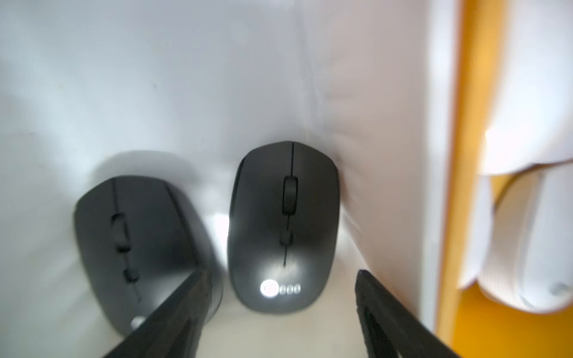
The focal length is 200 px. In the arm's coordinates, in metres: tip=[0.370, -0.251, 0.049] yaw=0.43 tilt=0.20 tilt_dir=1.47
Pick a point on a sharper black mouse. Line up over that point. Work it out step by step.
Sharper black mouse: at (283, 225)
Spot straight below the gripper: (282, 276)
Offset right in the image ≈ 0.001 m
Offset up in the image ≈ 0.025 m
Image right, in the arm's axes = (cos(yaw), sin(yaw)) = (cos(0.43), sin(0.43)) = (0.909, 0.417)
Image up, in the arm's axes = (-sin(yaw), cos(yaw)) = (-0.417, 0.909)
Move = offset right × image right + offset up × image up = 0.001 × (0.909, 0.417) + 0.025 × (-0.417, 0.909) = (-0.010, 0.023) m
New position = tip + move = (0.370, -0.251) + (-0.010, 0.023) = (0.360, -0.228) m
Length of the move = √((-0.010)² + 0.023²) = 0.025 m
Already lined up (within 0.02 m)? 0.025 ≥ 0.02, so no
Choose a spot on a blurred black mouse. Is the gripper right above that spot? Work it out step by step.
Blurred black mouse: at (140, 247)
Spot straight below the gripper: (282, 276)
Offset right in the image ≈ -0.072 m
Offset up in the image ≈ 0.012 m
Image right, in the arm's axes = (cos(yaw), sin(yaw)) = (cos(0.43), sin(0.43)) = (0.909, 0.417)
Image up, in the arm's axes = (-sin(yaw), cos(yaw)) = (-0.417, 0.909)
Move = offset right × image right + offset up × image up = -0.072 × (0.909, 0.417) + 0.012 × (-0.417, 0.909) = (-0.070, -0.019) m
New position = tip + move = (0.370, -0.251) + (-0.070, -0.019) = (0.300, -0.270) m
Length of the move = √((-0.070)² + (-0.019)²) = 0.073 m
Lined up (within 0.02 m)? 0.073 ≥ 0.02, so no
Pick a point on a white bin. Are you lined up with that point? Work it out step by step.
White bin: at (186, 77)
Spot straight below the gripper: (282, 276)
Offset right in the image ≈ -0.044 m
Offset up in the image ≈ 0.089 m
Image right, in the arm's axes = (cos(yaw), sin(yaw)) = (cos(0.43), sin(0.43)) = (0.909, 0.417)
Image up, in the arm's axes = (-sin(yaw), cos(yaw)) = (-0.417, 0.909)
Move = offset right × image right + offset up × image up = -0.044 × (0.909, 0.417) + 0.089 × (-0.417, 0.909) = (-0.077, 0.063) m
New position = tip + move = (0.370, -0.251) + (-0.077, 0.063) = (0.293, -0.188) m
Length of the move = √((-0.077)² + 0.063²) = 0.099 m
Lined up (within 0.02 m)? 0.099 ≥ 0.02, so no
